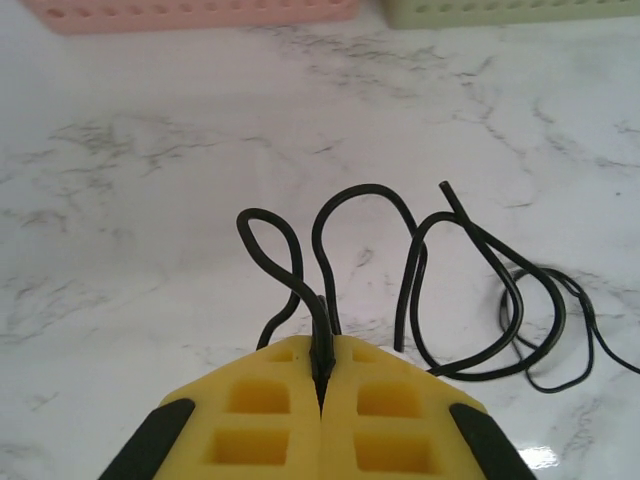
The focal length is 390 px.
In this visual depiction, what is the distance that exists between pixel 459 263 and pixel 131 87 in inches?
9.07

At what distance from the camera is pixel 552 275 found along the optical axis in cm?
23.8

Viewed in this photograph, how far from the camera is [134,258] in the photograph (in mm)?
228

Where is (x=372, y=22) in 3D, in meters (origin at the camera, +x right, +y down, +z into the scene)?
(0.036, -0.143, 0.256)

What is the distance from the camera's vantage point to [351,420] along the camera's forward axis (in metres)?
0.060

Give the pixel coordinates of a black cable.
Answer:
(364, 187)

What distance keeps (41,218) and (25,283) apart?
0.038 meters

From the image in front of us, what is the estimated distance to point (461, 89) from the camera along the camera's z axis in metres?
0.253

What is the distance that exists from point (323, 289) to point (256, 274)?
0.133ft

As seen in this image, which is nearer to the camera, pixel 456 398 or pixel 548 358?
pixel 456 398

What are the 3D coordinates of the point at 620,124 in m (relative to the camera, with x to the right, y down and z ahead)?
(0.200, -0.076, 0.255)

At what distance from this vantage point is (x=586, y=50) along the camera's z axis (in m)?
0.262

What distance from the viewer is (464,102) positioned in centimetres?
25.2

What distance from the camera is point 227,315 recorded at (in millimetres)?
226

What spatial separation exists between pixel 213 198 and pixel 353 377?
0.602ft

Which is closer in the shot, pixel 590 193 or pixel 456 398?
pixel 456 398

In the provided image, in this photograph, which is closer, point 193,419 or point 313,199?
point 193,419

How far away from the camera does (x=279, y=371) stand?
2.93 inches
